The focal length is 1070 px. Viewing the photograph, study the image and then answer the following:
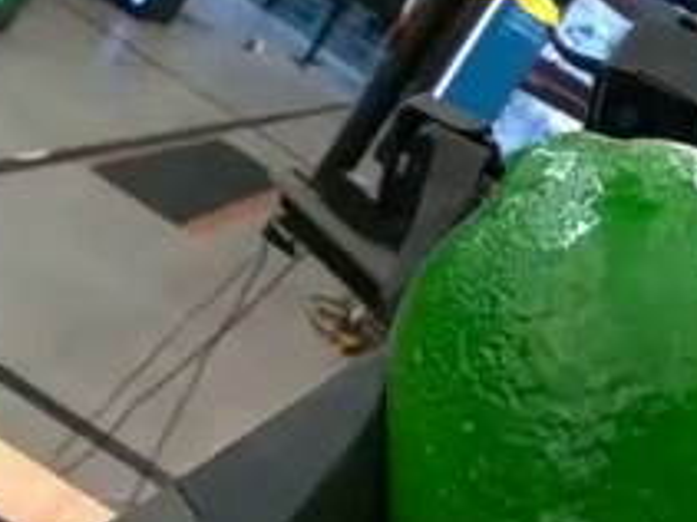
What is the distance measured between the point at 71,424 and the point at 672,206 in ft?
8.911

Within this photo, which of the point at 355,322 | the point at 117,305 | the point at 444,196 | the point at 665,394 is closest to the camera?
the point at 665,394

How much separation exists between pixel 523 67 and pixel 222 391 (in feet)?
6.537

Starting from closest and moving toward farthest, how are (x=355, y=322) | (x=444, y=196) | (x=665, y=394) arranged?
(x=665, y=394) < (x=444, y=196) < (x=355, y=322)

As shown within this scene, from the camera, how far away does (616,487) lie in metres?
0.075

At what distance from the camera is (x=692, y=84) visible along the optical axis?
358mm

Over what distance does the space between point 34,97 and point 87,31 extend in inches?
55.97

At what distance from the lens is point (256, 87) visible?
5688 millimetres

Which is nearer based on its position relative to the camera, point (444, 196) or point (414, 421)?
point (414, 421)

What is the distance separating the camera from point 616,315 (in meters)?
0.080

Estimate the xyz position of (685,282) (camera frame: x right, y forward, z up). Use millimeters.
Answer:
(26, 80, -2)

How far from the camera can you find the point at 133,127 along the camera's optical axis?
498.0cm

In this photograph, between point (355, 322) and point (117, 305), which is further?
point (355, 322)

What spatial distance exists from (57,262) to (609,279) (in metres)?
3.447

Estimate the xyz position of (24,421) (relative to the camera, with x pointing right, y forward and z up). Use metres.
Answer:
(-0.713, 2.594, -0.359)

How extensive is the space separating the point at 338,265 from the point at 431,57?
0.314 m

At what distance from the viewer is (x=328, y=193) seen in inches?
61.03

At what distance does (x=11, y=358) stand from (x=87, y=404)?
21.5cm

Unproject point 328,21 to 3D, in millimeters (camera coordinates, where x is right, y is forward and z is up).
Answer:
(-85, 5684, 1260)

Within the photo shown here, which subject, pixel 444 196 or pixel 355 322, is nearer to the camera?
pixel 444 196

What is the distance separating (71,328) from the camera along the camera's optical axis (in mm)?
3105

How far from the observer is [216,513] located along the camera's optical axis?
0.074 m

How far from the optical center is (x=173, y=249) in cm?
397.6
